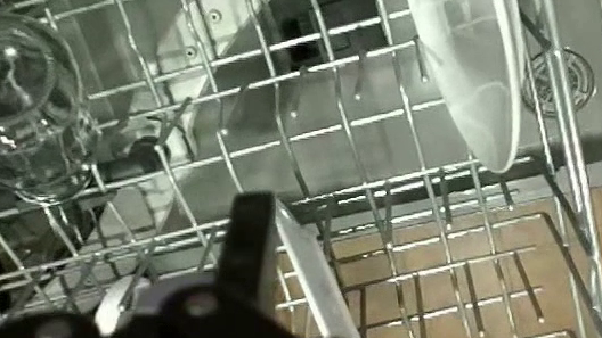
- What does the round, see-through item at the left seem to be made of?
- It seems to be made of clear glass.
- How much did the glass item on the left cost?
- The photo can't show that.
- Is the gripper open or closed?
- It's hard to tell, because only dark, blurry parts of it show at the bottom edge.
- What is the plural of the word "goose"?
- Geese
- What's farther from the viewpoint: the spot at <322, 283> or the spot at pixel <560, 5>?
- The spot at pixel <560, 5>.
